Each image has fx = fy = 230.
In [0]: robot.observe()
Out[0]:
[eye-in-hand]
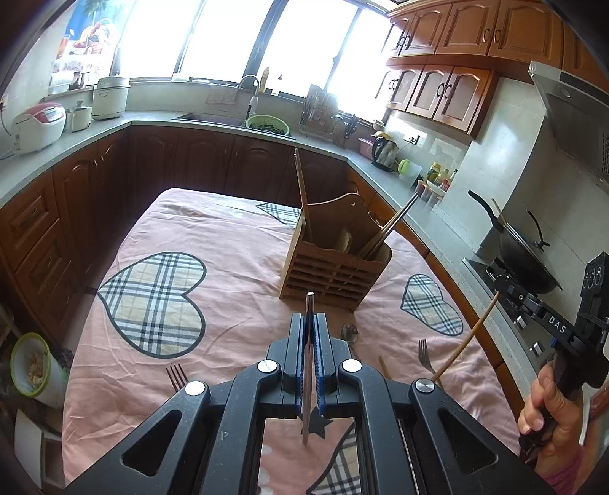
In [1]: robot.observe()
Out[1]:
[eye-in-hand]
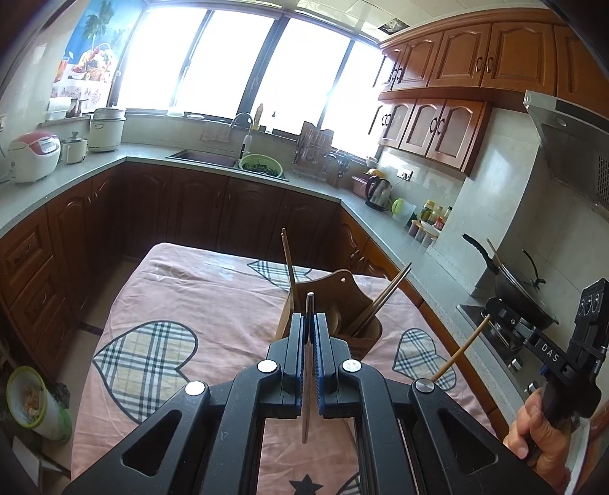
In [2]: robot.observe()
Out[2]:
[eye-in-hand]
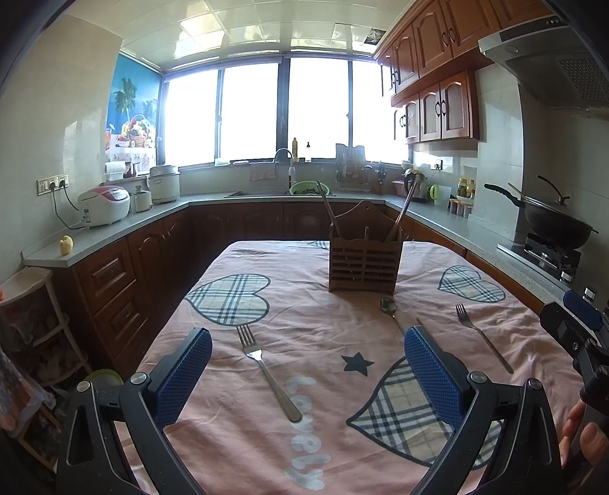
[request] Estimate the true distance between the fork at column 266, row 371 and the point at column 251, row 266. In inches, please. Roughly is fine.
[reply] They're about 14 inches apart.
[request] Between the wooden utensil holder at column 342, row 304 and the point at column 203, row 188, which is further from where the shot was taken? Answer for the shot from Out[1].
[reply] The point at column 203, row 188 is farther.
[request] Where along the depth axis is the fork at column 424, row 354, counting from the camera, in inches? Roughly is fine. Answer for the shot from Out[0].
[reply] Somewhere near 15 inches.
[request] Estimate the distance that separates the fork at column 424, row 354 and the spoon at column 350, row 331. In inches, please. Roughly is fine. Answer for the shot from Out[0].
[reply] Close to 7 inches.
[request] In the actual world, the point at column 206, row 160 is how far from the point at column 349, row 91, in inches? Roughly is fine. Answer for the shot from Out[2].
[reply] Best guess: 60 inches.
